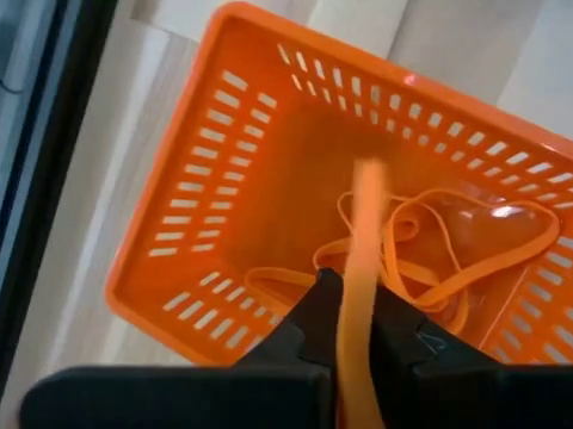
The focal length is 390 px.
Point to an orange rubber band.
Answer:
[364,227]

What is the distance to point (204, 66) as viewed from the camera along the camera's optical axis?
12.5cm

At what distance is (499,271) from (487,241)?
0.043ft

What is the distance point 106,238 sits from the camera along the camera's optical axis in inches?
8.22

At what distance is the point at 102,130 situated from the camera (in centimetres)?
20.4

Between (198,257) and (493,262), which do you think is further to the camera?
(198,257)

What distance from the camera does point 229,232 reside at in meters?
0.183

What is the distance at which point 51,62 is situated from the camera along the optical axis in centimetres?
18.8

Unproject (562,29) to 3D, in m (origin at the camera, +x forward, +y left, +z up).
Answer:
(0.143, -0.108, 0.072)

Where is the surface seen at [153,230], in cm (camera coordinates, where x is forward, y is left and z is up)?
(14.3, 4.8, -0.6)

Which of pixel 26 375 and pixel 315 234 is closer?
pixel 315 234

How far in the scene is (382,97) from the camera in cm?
12.4

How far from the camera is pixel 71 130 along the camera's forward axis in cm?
20.5

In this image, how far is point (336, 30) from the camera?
168 millimetres

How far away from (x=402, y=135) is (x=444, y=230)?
43 millimetres

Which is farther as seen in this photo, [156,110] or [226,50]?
[156,110]

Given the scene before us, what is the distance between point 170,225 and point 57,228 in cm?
10.5

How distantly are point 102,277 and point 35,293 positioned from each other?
0.047 meters
